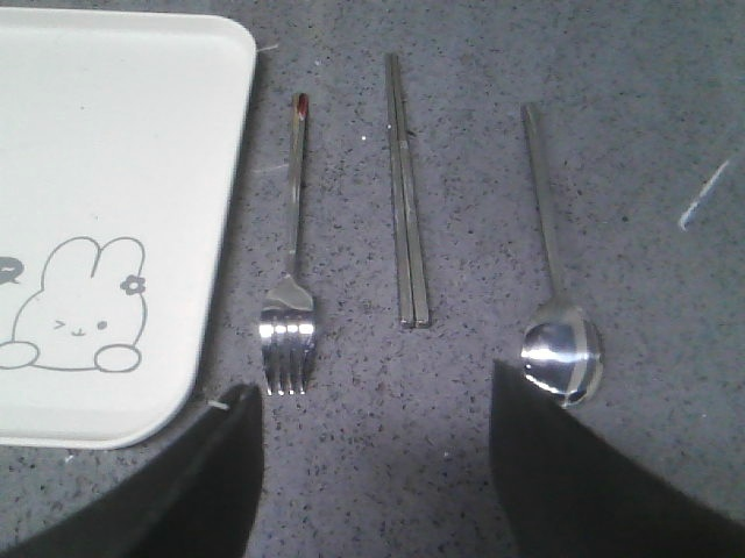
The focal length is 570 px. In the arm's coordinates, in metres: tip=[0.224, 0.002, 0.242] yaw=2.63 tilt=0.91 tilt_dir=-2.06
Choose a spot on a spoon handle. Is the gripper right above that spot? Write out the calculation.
Spoon handle: pixel (531, 119)
Where the gripper would land: (393, 519)
Error right in the picture: about 0.089 m
Error up in the picture: about 0.217 m
Picture right, in the arm's axes = (cos(yaw), sin(yaw)) = (cos(2.63), sin(2.63)) = (-0.872, 0.490)
Picture up, in the arm's axes = (-sin(yaw), cos(yaw)) = (-0.490, -0.872)
Move = error right * picture right + error up * picture up = 0.089 * (-0.872, 0.490) + 0.217 * (-0.490, -0.872) = (-0.184, -0.146) m
New position = tip + move = (0.224, 0.002) + (-0.184, -0.146) = (0.040, -0.144) m
Length of the move = sqrt((-0.184)^2 + (-0.146)^2) = 0.235 m
Lined up (within 0.02 m)? 0.235 >= 0.02, so no
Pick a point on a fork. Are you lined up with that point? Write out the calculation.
Fork: pixel (288, 310)
Where the gripper would land: (393, 519)
Error right in the picture: about -0.046 m
Error up in the picture: about 0.091 m
Picture right, in the arm's axes = (cos(yaw), sin(yaw)) = (cos(2.63), sin(2.63)) = (-0.872, 0.490)
Picture up, in the arm's axes = (-sin(yaw), cos(yaw)) = (-0.490, -0.872)
Move = error right * picture right + error up * picture up = -0.046 * (-0.872, 0.490) + 0.091 * (-0.490, -0.872) = (-0.004, -0.102) m
New position = tip + move = (0.224, 0.002) + (-0.004, -0.102) = (0.220, -0.100) m
Length of the move = sqrt((-0.004)^2 + (-0.102)^2) = 0.102 m
Lined up (within 0.02 m)? 0.102 >= 0.02, so no
